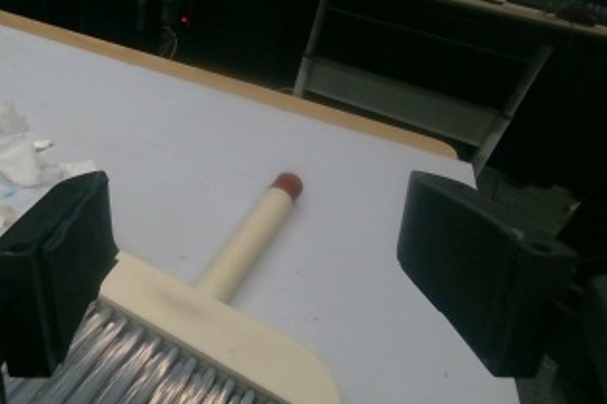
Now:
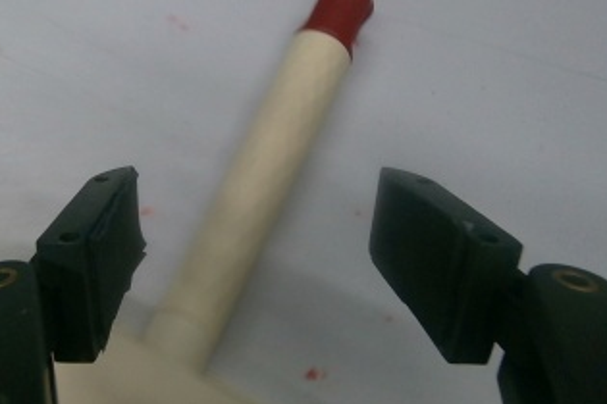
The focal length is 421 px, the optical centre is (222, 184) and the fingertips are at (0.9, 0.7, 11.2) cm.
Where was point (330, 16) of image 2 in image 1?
[283, 184]
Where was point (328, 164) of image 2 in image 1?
[281, 248]
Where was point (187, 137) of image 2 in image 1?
[206, 229]
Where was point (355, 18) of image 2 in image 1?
[295, 186]
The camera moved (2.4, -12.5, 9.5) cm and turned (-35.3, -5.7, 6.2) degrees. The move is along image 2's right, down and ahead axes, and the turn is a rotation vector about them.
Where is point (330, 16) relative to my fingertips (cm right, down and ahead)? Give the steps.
Same point in image 1: (283, 184)
Lens distortion: small
Corrected for the turn = (283, 184) rotated by (35.3, 5.7, -6.2) degrees = (330, -130)
Shift in y = -130 − 16 = -146 px
Pixels from centre = -130 − 184 = -314 px
Depth = (focal length × move down − pixels from centre × move ahead) ÷ shift = (421 × (-12.5) − (-314) × 9.5) ÷ (-146) = (-5262.5 − (-2983)) ÷ (-146) = -2279.5 ÷ (-146) = 15.6 cm
Right of the camera = (x − centre x) × depth ÷ focal length = (330 − 222) × 15.6 ÷ 421 = 4.0 cm
Down from the camera = (y − centre y) × depth ÷ focal length = (16 − 184) × 15.6 ÷ 421 = -6.2 cm
Offset = (right, down, depth) − fingertips = (4.0, -6.2, 15.6) − (0.9, 0.7, 11.2) = (3.1, -6.9, 4.4) cm
Between the fingers? no
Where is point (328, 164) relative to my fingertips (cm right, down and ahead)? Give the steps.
Same point in image 1: (281, 248)
Lens distortion: small
Corrected for the turn = (281, 248) rotated by (35.3, 5.7, -6.2) degrees = (327, -40)
Shift in y = -40 − 164 = -204 px
Pixels from centre = -40 − 184 = -224 px
Depth = (focal length × move down − pixels from centre × move ahead) ÷ shift = (421 × (-12.5) − (-224) × 9.5) ÷ (-204) = (-5262.5 − (-2128)) ÷ (-204) = -3134.5 ÷ (-204) = 15.4 cm
Right of the camera = (x − centre x) × depth ÷ focal length = (328 − 222) × 15.4 ÷ 421 = 3.9 cm
Down from the camera = (y − centre y) × depth ÷ focal length = (164 − 184) × 15.4 ÷ 421 = -0.7 cm
Offset = (right, down, depth) − fingertips = (3.9, -0.7, 15.4) − (0.9, 0.7, 11.2) = (3.0, -1.4, 4.2) cm
Between the fingers? no
